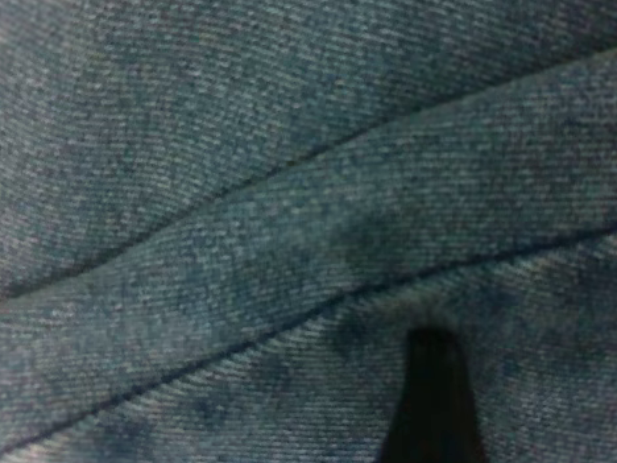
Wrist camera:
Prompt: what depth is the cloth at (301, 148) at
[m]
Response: Its depth is about 0.115 m.

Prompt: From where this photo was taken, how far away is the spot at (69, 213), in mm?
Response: Roughly 124 mm.

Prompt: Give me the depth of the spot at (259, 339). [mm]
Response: It's 119 mm away.

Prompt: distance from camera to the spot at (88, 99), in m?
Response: That's 0.118 m.

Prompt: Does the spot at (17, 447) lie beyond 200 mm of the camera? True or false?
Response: false

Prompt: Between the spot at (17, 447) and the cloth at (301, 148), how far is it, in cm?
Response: Close to 6.5 cm.

